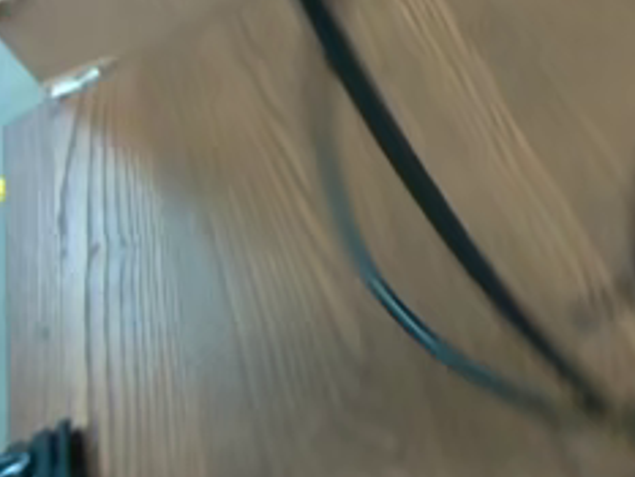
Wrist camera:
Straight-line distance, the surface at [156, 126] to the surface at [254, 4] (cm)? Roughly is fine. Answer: ~16cm
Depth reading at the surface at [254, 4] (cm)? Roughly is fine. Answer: ~89cm
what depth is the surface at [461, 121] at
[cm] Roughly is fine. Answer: ~67cm
